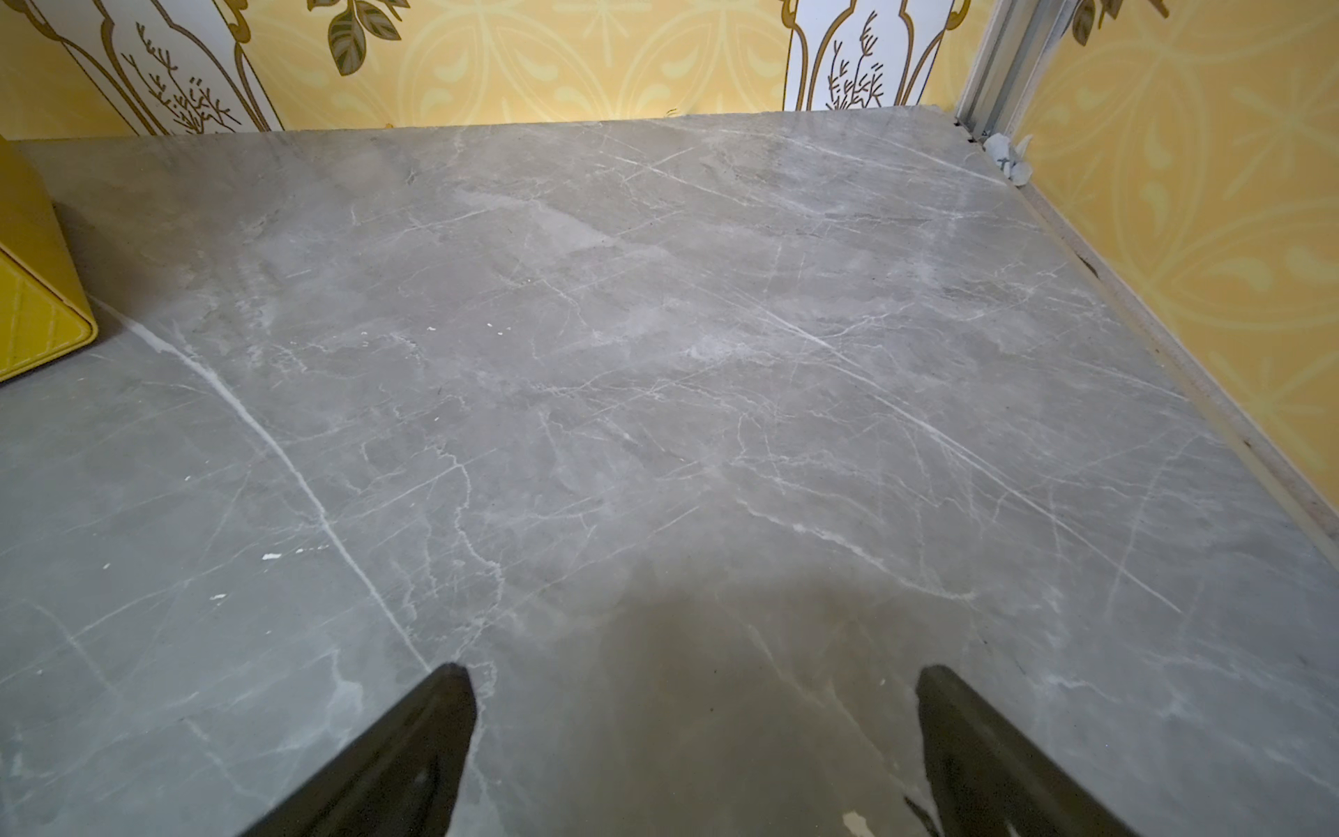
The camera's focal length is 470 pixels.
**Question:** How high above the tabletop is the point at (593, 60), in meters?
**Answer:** 0.025 m

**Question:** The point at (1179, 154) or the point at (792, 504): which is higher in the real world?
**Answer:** the point at (1179, 154)

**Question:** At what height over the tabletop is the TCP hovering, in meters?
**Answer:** 0.054 m

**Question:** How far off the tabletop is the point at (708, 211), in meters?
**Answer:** 0.000 m

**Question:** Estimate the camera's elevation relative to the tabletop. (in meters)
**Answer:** 0.160 m

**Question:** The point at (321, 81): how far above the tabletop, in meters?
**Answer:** 0.019 m

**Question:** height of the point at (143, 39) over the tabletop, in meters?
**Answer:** 0.046 m

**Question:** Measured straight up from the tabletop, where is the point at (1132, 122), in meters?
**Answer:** 0.029 m

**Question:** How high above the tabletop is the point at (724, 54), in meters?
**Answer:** 0.026 m

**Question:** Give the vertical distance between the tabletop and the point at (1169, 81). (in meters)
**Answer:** 0.053 m

